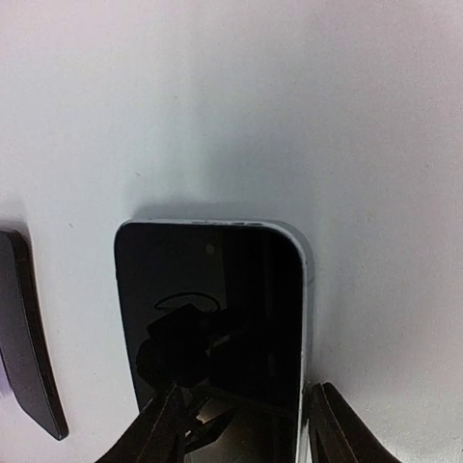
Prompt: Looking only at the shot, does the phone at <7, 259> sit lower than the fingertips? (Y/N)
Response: N.

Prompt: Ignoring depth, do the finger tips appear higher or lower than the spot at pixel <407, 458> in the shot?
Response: Higher.

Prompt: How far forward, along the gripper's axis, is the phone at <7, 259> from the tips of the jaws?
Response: Approx. 7.6cm.

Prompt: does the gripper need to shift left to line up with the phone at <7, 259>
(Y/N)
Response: Y

